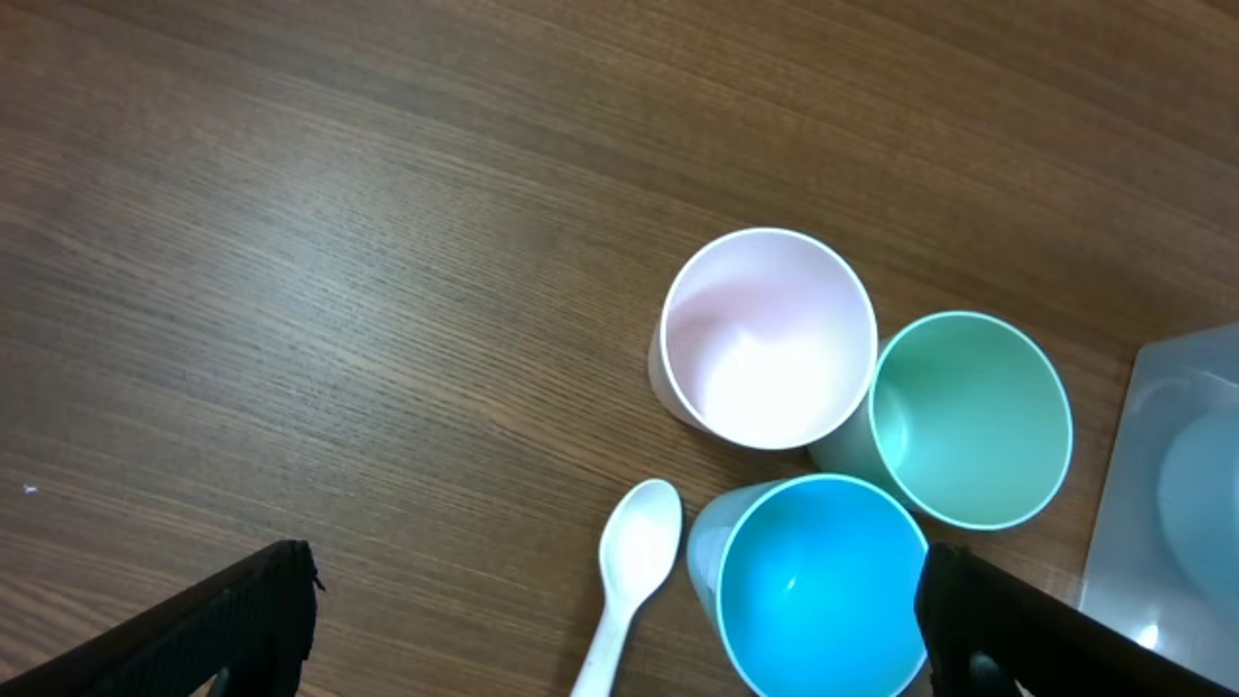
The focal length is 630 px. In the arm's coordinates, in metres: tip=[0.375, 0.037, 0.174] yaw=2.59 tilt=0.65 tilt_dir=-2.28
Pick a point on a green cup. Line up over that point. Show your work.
Green cup: at (953, 436)
Where the gripper would land: (568, 501)
Gap right in the picture ≈ 0.163 m
Gap up in the picture ≈ 0.029 m
Picture right, in the arm's axes = (cos(yaw), sin(yaw)) = (cos(2.59), sin(2.59)) = (-0.852, 0.524)
Picture up, in the arm's axes = (-sin(yaw), cos(yaw)) = (-0.524, -0.852)
Move = gap right × picture right + gap up × picture up = 0.163 × (-0.852, 0.524) + 0.029 × (-0.524, -0.852) = (-0.154, 0.061) m
Target = tip + move = (0.375, 0.037) + (-0.154, 0.061) = (0.221, 0.098) m
Length of the move = √((-0.154)² + 0.061²) = 0.166 m
Already lined up (within 0.02 m)? 0.166 ≥ 0.02, so no
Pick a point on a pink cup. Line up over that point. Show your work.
Pink cup: at (763, 347)
Where the gripper would land: (568, 501)
Gap right in the picture ≈ 0.088 m
Gap up in the picture ≈ 0.069 m
Picture right, in the arm's axes = (cos(yaw), sin(yaw)) = (cos(2.59), sin(2.59)) = (-0.852, 0.524)
Picture up, in the arm's axes = (-sin(yaw), cos(yaw)) = (-0.524, -0.852)
Move = gap right × picture right + gap up × picture up = 0.088 × (-0.852, 0.524) + 0.069 × (-0.524, -0.852) = (-0.111, -0.013) m
Target = tip + move = (0.375, 0.037) + (-0.111, -0.013) = (0.264, 0.024) m
Length of the move = √((-0.111)² + (-0.013)²) = 0.112 m
Already lined up (within 0.02 m)? 0.112 ≥ 0.02, so no
